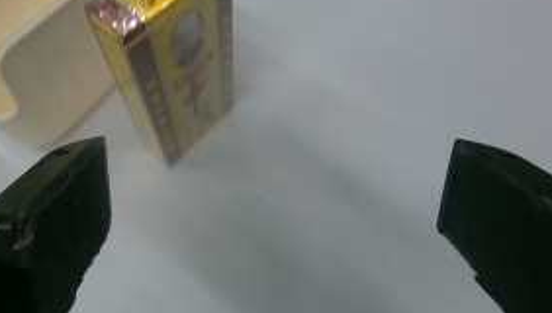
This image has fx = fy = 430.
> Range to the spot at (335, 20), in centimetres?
~31.1 cm
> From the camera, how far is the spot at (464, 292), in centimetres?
~23.6 cm
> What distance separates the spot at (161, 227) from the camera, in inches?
~9.4 in
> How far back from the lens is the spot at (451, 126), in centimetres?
~27.9 cm
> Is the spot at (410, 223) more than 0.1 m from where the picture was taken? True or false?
true
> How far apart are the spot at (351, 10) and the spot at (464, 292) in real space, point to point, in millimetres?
~201 mm
